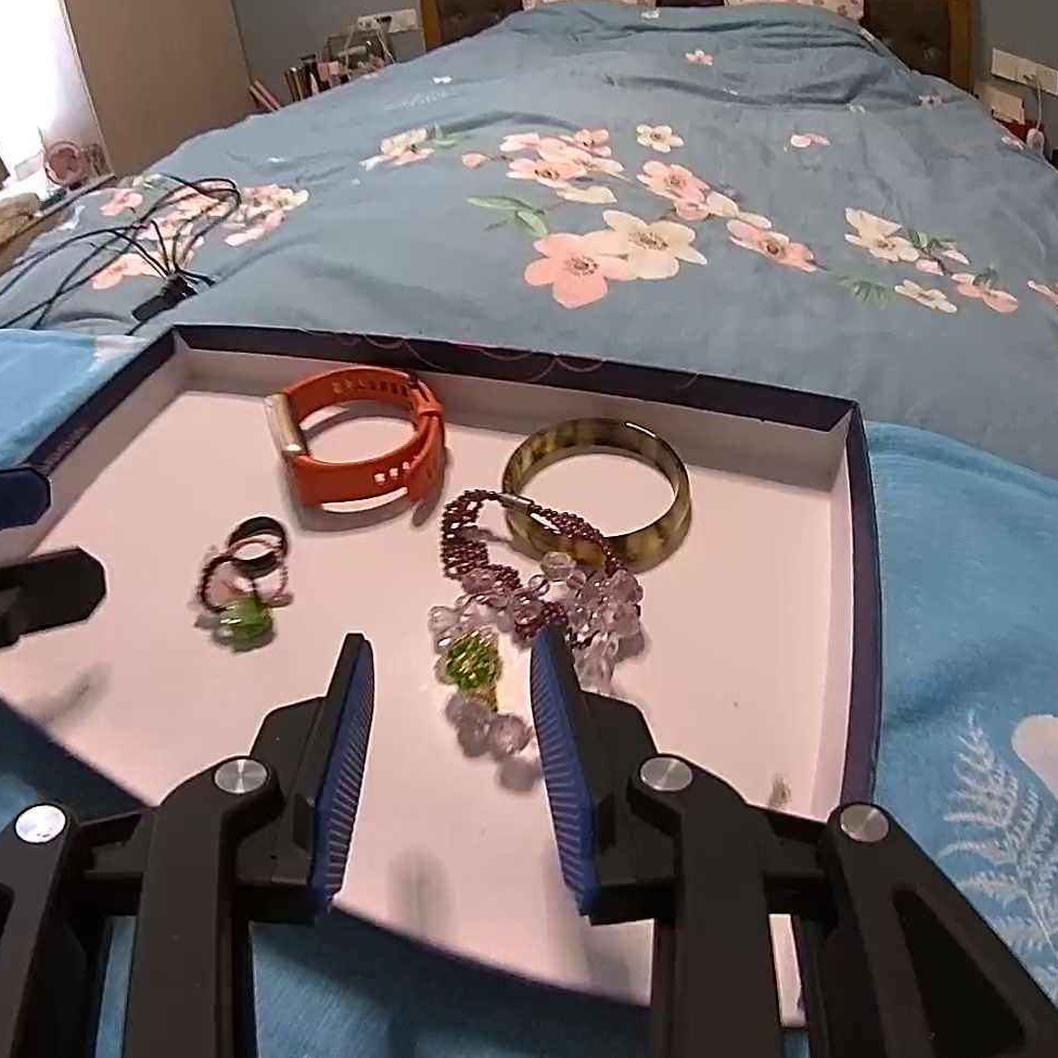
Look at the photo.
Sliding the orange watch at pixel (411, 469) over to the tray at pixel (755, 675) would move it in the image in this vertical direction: down.
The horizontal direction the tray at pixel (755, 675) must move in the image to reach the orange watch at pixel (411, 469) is left.
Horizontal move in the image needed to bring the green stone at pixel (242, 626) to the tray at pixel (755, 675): right.
